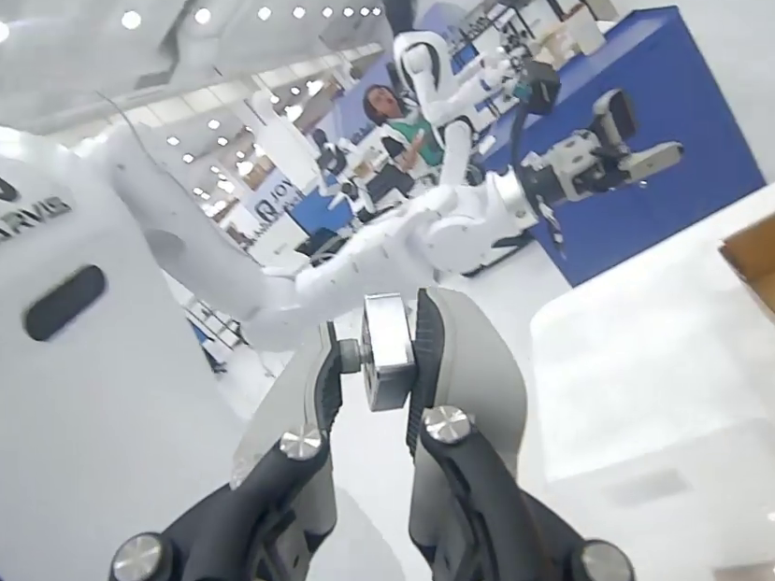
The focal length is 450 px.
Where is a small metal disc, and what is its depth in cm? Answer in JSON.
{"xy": [387, 355], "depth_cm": 12.0}
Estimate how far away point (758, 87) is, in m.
2.156
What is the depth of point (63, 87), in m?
4.197
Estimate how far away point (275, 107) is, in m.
5.660
